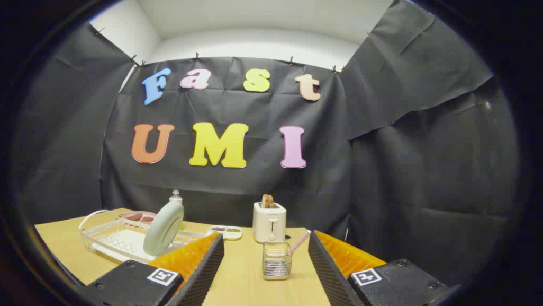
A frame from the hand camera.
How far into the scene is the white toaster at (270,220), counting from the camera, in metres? 0.60 metres or so.
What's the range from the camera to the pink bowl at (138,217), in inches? Somewhere near 23 inches.
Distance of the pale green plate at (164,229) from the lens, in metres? About 0.32 metres from the camera.
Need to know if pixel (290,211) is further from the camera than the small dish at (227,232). Yes
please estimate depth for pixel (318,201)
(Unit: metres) About 1.01 metres.
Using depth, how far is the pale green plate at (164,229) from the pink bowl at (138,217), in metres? I get 0.50 metres.
